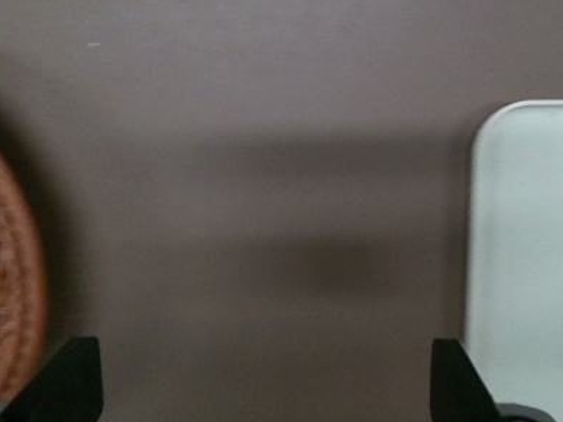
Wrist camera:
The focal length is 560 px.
- Checking: how far is pixel 148,338 from my camera right now, in mm? Number only.
= 409
- Tell me the distance from the viewpoint to pixel 70,126. In mm, please. Number only.
= 372
- Is pixel 139,301 set back farther from the camera than pixel 387,19?
= Yes
- Please give distance of pixel 350,336 from pixel 139,301. In mm, please. Number only.
= 150
- what depth is pixel 478,302 at
In mm, please. Number only.
= 387
- What's the depth of pixel 387,119 in this frame, in mm? Number only.
= 360
